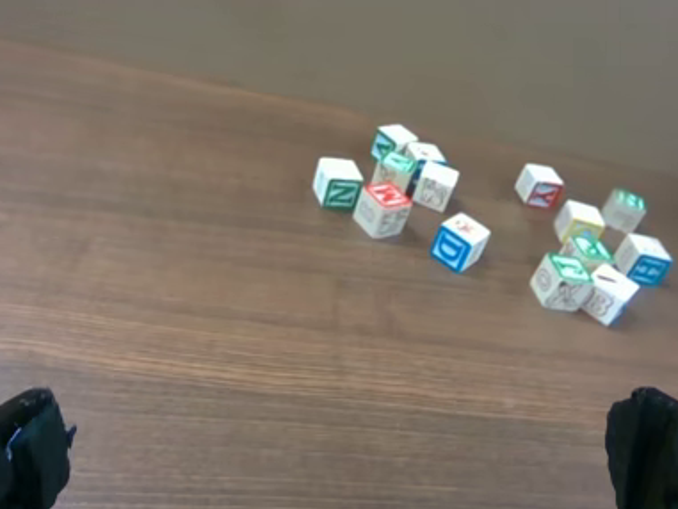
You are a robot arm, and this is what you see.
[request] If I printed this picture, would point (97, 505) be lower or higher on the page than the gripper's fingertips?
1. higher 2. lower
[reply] 2. lower
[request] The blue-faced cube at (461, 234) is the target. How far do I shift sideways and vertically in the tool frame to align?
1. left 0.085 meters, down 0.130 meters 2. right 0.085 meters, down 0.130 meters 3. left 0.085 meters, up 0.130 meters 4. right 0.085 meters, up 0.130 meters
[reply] 2. right 0.085 meters, down 0.130 meters
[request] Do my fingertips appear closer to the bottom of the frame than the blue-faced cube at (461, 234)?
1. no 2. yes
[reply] 2. yes
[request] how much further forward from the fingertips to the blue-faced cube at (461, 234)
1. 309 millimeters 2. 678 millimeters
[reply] 1. 309 millimeters
